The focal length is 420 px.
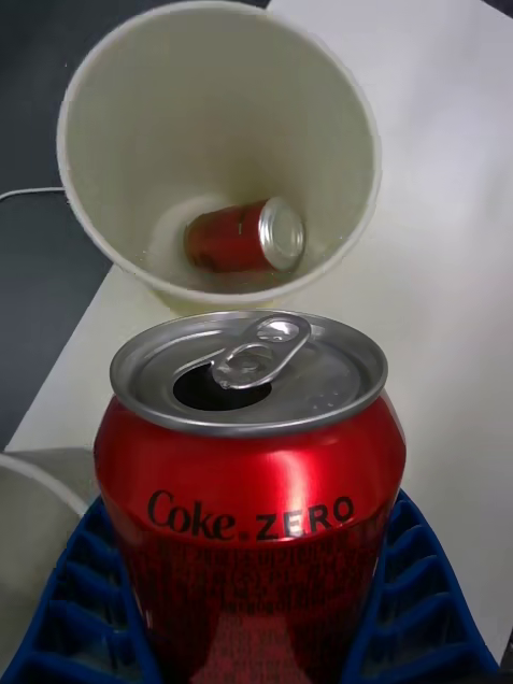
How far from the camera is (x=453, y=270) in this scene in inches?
21.65

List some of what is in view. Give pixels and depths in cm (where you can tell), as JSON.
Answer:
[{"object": "can", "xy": [251, 471]}, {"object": "green bin", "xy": [117, 150], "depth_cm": 34.0}]

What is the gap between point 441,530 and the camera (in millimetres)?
496

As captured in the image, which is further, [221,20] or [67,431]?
[67,431]

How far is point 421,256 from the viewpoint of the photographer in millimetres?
545

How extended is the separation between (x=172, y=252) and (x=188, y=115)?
151 mm

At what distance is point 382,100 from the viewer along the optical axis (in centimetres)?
57.1

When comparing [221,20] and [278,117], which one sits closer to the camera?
[221,20]

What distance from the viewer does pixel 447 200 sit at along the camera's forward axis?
564 mm

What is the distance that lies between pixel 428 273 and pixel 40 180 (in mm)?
1214

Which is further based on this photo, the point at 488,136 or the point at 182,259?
the point at 488,136

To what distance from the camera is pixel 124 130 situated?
33.5 cm

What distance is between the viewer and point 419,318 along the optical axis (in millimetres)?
532

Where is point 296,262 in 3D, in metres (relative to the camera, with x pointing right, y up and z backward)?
(0.037, 0.074, -0.399)

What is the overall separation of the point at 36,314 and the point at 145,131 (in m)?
1.023

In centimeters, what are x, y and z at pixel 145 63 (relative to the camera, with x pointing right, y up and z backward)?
(-8.0, 20.1, -30.4)

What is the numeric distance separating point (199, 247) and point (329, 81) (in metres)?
0.203

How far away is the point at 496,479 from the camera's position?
51.7 cm
